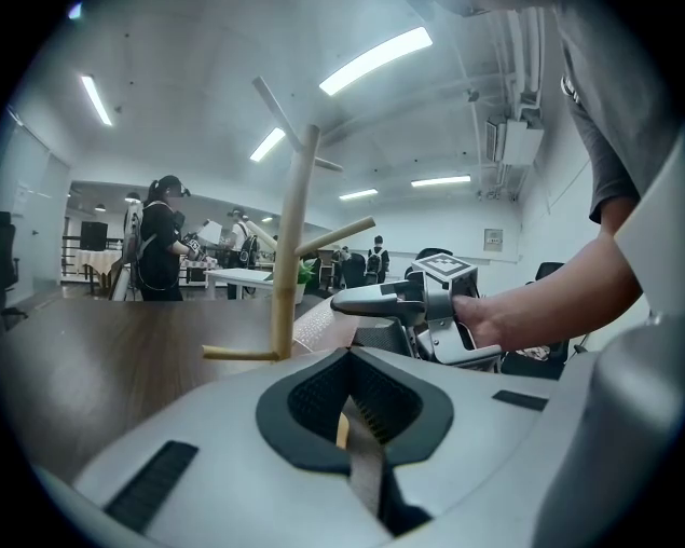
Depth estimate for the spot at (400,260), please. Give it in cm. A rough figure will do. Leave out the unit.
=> 470
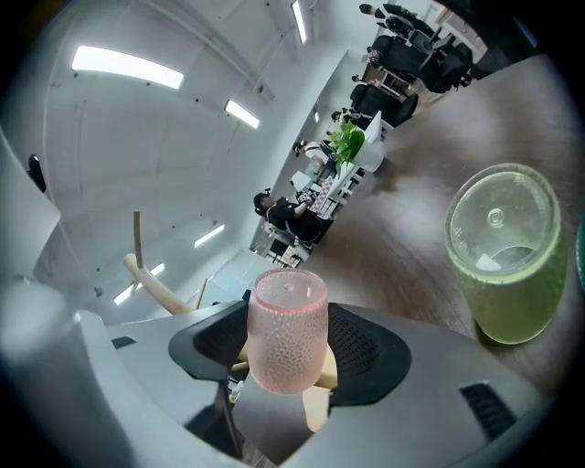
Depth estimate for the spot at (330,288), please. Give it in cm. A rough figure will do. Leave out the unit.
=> 36
